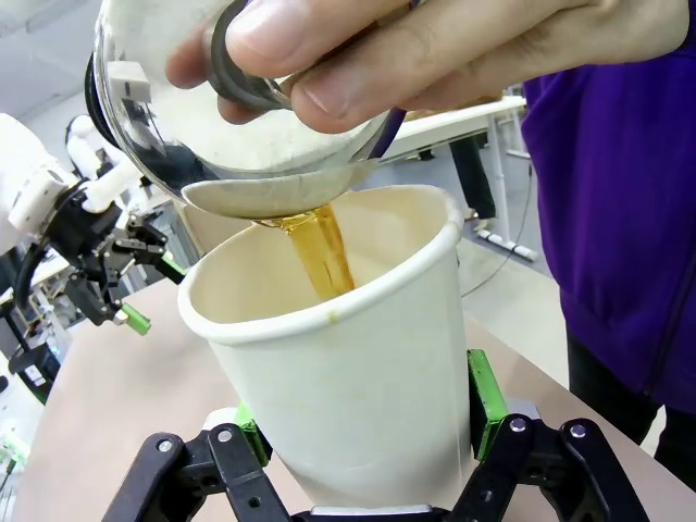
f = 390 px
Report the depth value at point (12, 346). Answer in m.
The distance from the camera to point (12, 346) is 2.52 m.
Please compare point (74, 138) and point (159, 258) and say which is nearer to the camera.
Between point (74, 138) and point (159, 258), the one closer to the camera is point (159, 258).
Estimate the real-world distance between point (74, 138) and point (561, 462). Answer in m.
Point (561, 462) lies at a distance from point (74, 138) of about 2.24 m.
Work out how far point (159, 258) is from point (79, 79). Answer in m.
As the crow flies, point (159, 258) to point (79, 79) is 6.08 m.
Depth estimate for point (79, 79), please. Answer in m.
Looking through the camera, point (79, 79) is about 4.39 m away.
